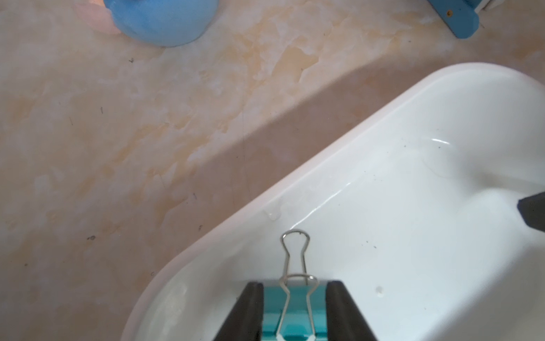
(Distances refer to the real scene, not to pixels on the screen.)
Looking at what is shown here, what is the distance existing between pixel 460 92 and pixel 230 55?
17.3 centimetres

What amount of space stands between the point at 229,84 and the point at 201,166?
0.224 ft

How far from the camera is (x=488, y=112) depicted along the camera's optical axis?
136 mm

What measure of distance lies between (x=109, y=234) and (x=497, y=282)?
0.878ft

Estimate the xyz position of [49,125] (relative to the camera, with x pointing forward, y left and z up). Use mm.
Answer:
(205, 179, 34)

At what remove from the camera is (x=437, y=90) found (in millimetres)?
119

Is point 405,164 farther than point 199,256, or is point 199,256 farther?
point 405,164

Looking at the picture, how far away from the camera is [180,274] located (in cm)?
11.1

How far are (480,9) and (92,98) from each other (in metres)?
0.33

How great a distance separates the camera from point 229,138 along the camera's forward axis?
0.19 metres

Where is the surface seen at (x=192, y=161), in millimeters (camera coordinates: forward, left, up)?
(187, 61, 7)

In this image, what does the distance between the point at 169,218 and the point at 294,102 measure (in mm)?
126

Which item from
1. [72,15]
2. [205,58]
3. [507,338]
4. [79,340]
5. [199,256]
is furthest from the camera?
[72,15]

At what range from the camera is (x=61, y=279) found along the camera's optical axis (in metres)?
0.18

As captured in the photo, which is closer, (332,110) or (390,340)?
(390,340)

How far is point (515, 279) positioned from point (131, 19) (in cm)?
30.3

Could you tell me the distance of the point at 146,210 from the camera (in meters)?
0.18

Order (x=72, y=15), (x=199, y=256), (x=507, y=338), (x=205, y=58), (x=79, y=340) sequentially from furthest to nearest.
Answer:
(x=72, y=15) → (x=205, y=58) → (x=79, y=340) → (x=507, y=338) → (x=199, y=256)

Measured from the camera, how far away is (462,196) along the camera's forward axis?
16.0 cm

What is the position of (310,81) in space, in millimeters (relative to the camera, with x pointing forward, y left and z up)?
(195, -32, 70)

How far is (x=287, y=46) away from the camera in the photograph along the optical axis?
0.20 m

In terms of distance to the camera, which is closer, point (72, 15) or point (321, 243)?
point (321, 243)

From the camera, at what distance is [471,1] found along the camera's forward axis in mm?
172
